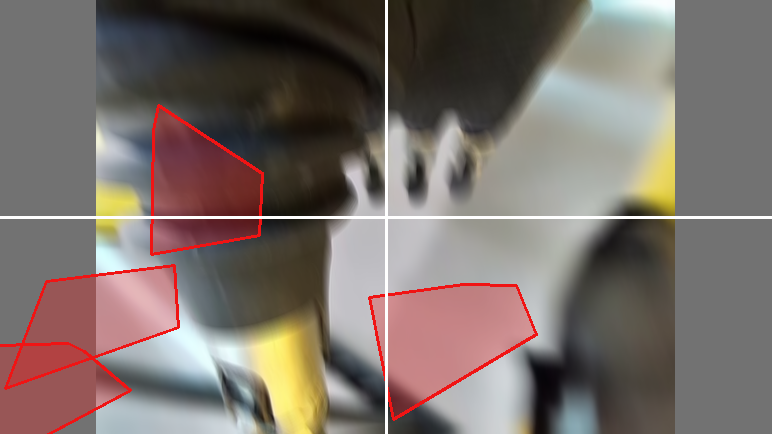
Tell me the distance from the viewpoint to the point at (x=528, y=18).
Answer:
62 mm from the camera.
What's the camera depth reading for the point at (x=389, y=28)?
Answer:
About 53 mm from the camera.
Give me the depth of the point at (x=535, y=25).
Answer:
Roughly 64 mm.
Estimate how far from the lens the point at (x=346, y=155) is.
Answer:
Maybe 72 mm.
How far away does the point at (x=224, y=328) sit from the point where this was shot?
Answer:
80 mm.
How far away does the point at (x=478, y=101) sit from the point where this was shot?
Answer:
Roughly 96 mm.
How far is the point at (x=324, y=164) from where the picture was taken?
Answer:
Roughly 65 mm from the viewpoint.
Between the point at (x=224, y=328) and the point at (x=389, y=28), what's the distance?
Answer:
The distance is about 87 mm.
